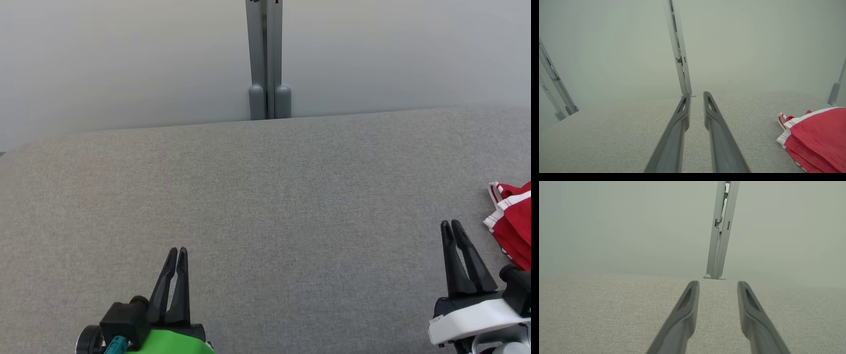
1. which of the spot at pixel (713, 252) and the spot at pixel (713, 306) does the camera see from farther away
the spot at pixel (713, 252)
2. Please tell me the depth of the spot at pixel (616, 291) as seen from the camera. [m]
approximately 0.396m
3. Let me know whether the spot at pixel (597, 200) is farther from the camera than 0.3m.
yes
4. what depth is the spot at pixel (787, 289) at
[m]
approximately 0.487m
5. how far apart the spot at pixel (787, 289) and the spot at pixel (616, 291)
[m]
approximately 0.469m
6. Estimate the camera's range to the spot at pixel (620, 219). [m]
approximately 0.729m
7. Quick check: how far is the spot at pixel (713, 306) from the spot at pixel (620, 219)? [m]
approximately 0.569m
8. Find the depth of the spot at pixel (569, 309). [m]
approximately 0.330m
